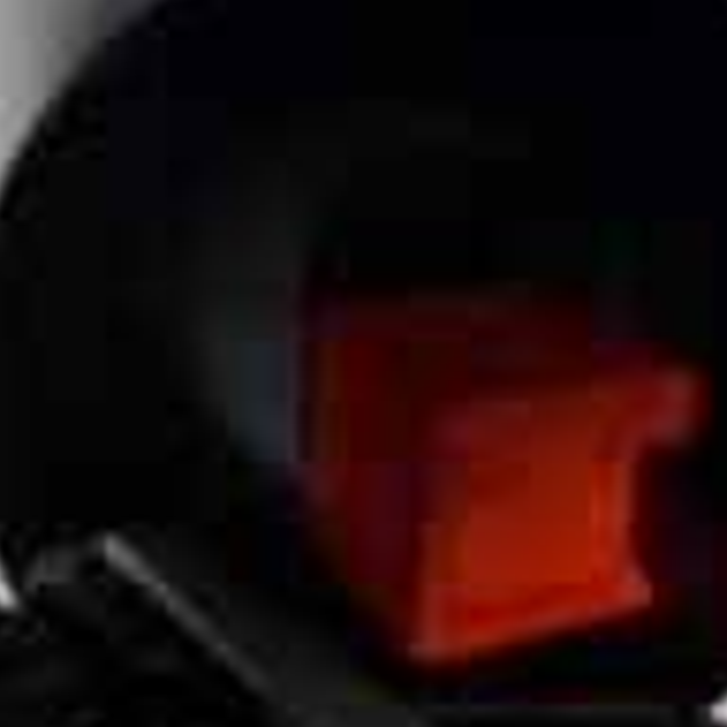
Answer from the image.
Input: i need the depth for the point at <49, 450>
Output: roughly 18.4 centimetres
Input: The point at <602, 412> is less than 8 centimetres from camera, true?
Output: no
Input: Which lies at a shorter distance from the camera: the point at <64, 200> or the point at <215, 420>?
Output: the point at <64, 200>
Input: How far is the point at <518, 185> from where the picture was taken?
Output: roughly 22.3 centimetres
Input: Can you tell how far the point at <412, 609> is from the camera?
Output: roughly 17.4 centimetres
Input: Where along the depth axis is the point at <503, 473>, counting from the camera?
Output: roughly 16.9 centimetres
Input: Tell me how far it is between the point at <602, 412> and the point at <215, 420>.
Output: roughly 9.6 centimetres
